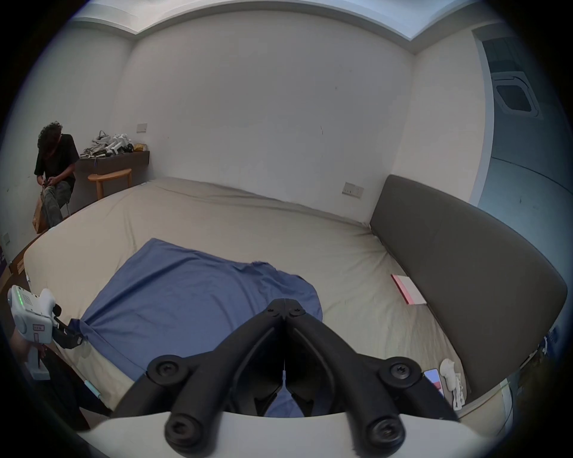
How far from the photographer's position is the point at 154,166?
131.1cm

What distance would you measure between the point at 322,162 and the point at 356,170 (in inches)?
11.30

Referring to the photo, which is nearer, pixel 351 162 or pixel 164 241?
pixel 164 241

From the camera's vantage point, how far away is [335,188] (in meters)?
1.338

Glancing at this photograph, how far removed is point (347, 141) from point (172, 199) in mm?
1349

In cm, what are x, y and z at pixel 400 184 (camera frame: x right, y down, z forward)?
(82.5, -32.9, 102.6)

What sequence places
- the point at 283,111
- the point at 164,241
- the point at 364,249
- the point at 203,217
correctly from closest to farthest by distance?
the point at 164,241 → the point at 203,217 → the point at 364,249 → the point at 283,111

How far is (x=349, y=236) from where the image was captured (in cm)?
108.2

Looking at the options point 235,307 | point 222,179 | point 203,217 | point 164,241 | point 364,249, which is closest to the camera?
point 235,307

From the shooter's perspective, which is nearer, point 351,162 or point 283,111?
point 283,111

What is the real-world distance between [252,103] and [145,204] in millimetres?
1060

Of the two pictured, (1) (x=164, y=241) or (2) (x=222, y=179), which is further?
(2) (x=222, y=179)

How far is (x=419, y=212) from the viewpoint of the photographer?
2.592ft

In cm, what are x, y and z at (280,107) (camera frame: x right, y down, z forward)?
(-4.6, -94.2, 108.5)

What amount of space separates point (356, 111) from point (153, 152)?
1910 millimetres

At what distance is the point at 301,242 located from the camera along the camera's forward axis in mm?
857

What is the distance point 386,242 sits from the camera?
3.518ft

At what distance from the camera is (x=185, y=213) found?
82.2 cm

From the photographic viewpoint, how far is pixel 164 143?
1213 millimetres

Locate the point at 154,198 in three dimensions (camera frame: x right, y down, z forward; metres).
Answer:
(-0.878, -0.207, 0.887)

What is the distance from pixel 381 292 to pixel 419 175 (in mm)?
848

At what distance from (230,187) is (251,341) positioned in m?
1.437

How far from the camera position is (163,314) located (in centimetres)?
33.1
